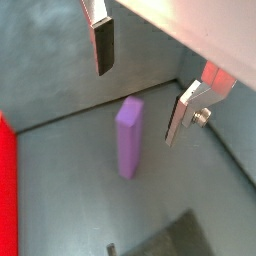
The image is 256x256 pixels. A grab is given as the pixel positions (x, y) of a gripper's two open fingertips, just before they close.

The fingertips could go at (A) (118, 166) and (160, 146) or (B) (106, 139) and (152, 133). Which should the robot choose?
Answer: B

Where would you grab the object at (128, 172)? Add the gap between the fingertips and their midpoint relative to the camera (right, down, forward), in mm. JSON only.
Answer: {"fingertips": [[112, 118], [150, 143]], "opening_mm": 59, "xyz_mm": [8, 1, 207]}

